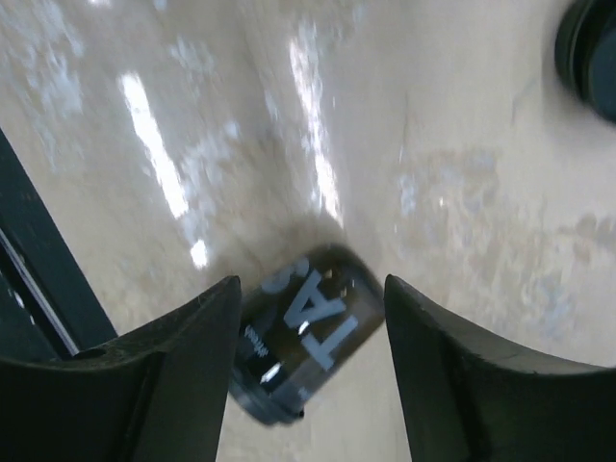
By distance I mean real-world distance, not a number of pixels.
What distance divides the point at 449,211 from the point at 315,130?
0.385ft

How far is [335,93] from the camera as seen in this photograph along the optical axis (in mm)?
236

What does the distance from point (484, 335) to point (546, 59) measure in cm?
24.5

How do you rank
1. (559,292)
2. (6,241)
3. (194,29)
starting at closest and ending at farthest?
(194,29) → (6,241) → (559,292)

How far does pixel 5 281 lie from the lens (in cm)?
23.9

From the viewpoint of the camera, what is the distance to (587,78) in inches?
9.13

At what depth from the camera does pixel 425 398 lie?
9.5cm

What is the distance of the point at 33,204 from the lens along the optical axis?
0.230 metres

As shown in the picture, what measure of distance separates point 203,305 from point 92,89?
174mm

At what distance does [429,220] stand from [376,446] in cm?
22.7

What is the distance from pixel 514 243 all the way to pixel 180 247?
0.834ft

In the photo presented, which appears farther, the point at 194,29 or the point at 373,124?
the point at 373,124

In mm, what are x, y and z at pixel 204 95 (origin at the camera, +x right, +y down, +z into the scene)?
(-66, -84, 223)

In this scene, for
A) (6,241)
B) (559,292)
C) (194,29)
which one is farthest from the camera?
(559,292)

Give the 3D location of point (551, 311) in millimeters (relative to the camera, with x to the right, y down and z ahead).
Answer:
(211, 66, 335)

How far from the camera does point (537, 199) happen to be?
0.952ft

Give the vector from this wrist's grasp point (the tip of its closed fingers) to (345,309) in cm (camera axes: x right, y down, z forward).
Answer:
(1.8, 2.3, 6.2)

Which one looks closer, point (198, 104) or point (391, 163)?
point (198, 104)

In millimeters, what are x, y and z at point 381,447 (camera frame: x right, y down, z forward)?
(63, 201, 360)

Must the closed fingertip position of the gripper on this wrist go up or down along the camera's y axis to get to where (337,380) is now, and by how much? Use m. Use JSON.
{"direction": "down", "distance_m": 0.104}

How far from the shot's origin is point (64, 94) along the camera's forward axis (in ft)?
0.690

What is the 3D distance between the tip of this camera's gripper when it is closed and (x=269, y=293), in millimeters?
78

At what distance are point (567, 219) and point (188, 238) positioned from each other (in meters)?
0.292

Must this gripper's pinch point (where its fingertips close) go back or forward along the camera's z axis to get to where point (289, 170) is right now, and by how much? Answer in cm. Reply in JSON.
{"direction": "forward", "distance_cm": 9.9}

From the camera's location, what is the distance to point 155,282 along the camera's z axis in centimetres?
26.0

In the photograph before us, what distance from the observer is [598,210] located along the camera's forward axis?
0.997ft

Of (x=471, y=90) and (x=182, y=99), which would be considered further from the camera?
(x=471, y=90)
